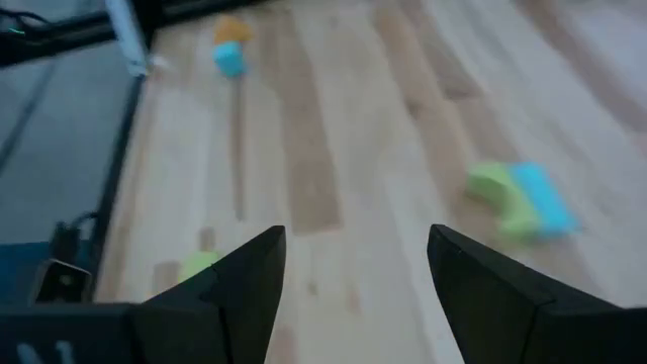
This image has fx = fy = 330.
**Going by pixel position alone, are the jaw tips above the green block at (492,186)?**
No

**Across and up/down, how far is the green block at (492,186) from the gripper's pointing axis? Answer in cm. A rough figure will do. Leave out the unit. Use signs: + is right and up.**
12, -4

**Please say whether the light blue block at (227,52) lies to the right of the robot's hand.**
No

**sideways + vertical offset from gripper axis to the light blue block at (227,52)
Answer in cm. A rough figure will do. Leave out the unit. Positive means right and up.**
-13, 7

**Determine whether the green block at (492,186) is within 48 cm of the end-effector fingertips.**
Yes

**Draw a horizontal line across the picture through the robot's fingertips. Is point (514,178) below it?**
No

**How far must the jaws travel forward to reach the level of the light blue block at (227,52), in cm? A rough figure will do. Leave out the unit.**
34

